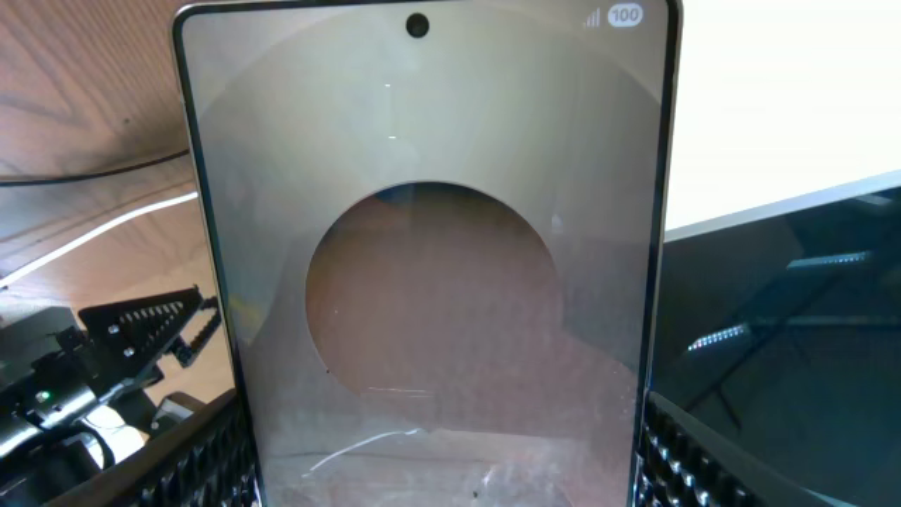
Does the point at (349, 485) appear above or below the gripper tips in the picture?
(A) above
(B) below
(B) below
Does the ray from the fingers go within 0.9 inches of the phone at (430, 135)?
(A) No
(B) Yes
(A) No
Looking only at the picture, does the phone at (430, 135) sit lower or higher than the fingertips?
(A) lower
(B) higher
(B) higher
